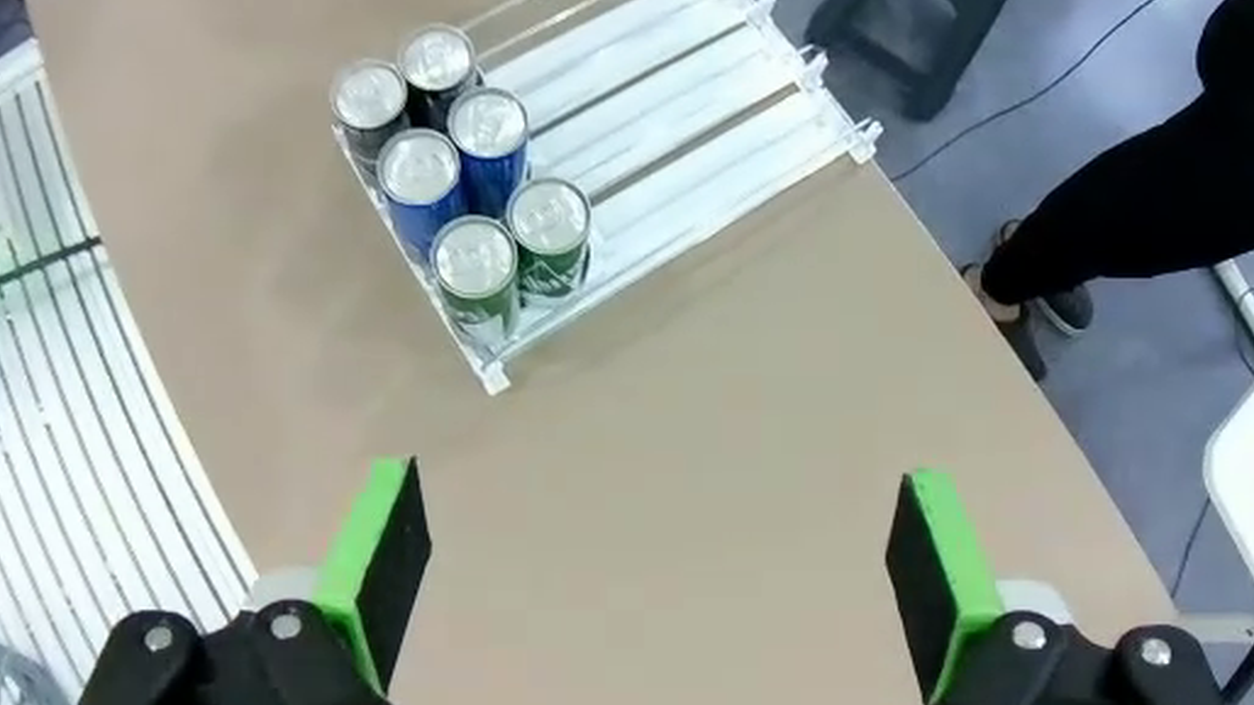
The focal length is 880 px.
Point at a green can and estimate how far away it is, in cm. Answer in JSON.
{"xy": [550, 208], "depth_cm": 53.7}
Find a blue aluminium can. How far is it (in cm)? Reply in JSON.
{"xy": [489, 128], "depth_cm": 55.0}
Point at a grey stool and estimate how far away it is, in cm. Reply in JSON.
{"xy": [906, 35], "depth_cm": 183.5}
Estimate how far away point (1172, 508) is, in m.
1.603
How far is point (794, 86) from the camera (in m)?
0.745
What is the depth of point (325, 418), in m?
0.615
